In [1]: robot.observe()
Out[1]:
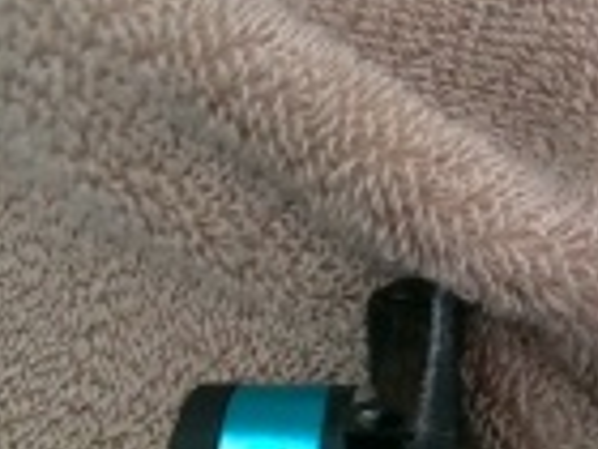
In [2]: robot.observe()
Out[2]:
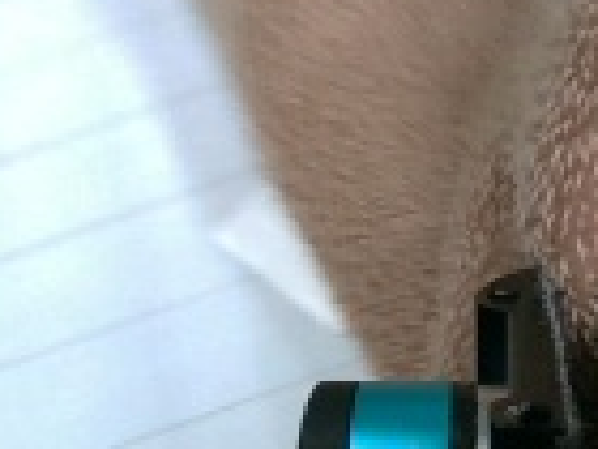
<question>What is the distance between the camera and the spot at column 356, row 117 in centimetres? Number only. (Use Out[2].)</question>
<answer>15.8</answer>
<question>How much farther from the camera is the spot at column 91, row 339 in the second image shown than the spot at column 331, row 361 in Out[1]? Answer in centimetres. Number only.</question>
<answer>5.1</answer>
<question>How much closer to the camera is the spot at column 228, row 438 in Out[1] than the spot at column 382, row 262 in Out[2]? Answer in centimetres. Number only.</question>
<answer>5.8</answer>
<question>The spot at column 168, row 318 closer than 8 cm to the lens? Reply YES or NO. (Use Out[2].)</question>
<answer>NO</answer>
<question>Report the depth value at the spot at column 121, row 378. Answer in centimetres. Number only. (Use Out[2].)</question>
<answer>14.9</answer>
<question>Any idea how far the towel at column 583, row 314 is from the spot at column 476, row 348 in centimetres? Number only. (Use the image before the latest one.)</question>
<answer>1.2</answer>
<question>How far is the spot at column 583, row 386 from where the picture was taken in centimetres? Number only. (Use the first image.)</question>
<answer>9.3</answer>
